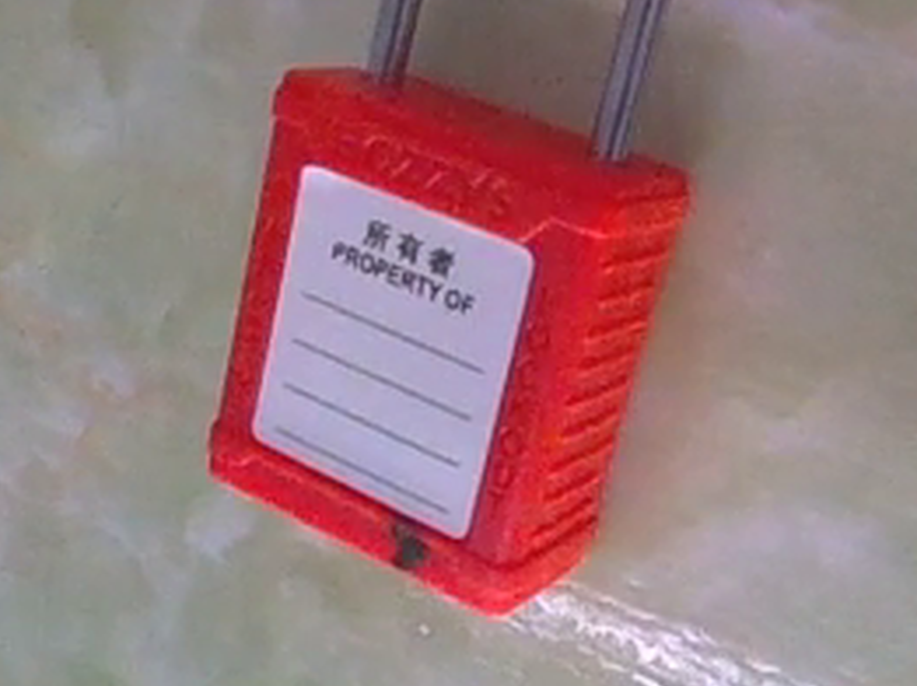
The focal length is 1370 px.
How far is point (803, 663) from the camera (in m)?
0.143
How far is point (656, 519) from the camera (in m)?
0.147
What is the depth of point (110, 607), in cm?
18.4
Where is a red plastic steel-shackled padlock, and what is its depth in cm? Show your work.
Pixel: (460, 260)
Endpoints: (296, 73), (687, 185)
Size in pixels = √((687 − 296)² + (185 − 73)²) = 407 px
Actual size ≈ 4.0 cm
Depth = focal length × actual size ÷ size in pixels = 1370 × 4.0 ÷ 407 = 13.5 cm
